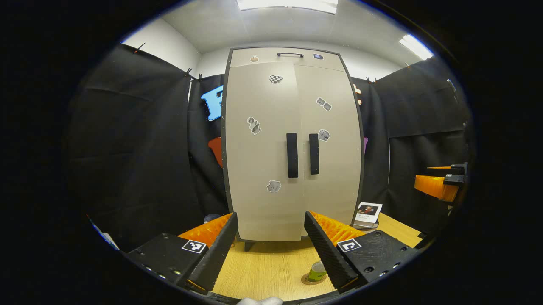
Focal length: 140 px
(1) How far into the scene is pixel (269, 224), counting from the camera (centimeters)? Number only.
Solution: 42.7
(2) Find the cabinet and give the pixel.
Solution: (292, 144)
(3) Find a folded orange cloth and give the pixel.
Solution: not in frame
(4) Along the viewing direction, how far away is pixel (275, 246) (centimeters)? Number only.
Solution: 54.0
